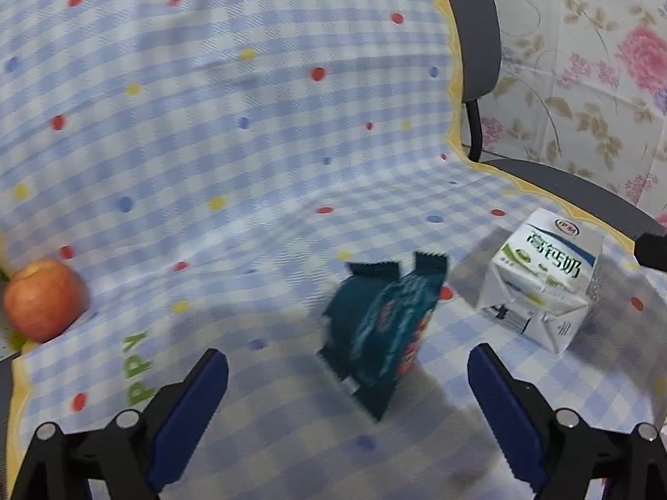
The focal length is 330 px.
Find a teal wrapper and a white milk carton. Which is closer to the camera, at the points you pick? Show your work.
Teal wrapper: at (381, 310), depth ≈ 13.8 cm
White milk carton: at (537, 289), depth ≈ 16.1 cm
Depths: 13.8 < 16.1
Closer to the camera: teal wrapper
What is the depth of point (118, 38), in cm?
16.4
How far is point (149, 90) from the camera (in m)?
0.202
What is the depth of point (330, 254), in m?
0.246
